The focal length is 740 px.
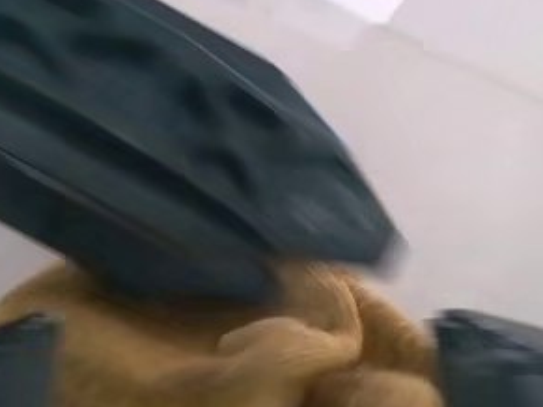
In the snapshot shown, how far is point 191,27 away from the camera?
10.0 cm

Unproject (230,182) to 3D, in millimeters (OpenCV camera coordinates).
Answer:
(-6, -3, 102)

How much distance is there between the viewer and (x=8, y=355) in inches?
3.11

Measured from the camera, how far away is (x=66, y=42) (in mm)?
98

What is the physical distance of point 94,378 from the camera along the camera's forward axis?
0.355ft

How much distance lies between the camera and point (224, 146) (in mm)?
100

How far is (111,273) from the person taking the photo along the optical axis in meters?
0.12

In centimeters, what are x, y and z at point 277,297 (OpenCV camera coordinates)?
(0.1, 1.5, 11.7)

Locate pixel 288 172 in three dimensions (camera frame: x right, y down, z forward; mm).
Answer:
(2, -4, 105)

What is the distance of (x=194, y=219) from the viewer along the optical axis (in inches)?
4.01

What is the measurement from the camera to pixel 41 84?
9.6 cm

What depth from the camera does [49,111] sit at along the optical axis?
0.320ft

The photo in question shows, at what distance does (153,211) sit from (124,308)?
2.9 cm

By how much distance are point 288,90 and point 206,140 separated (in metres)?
0.01
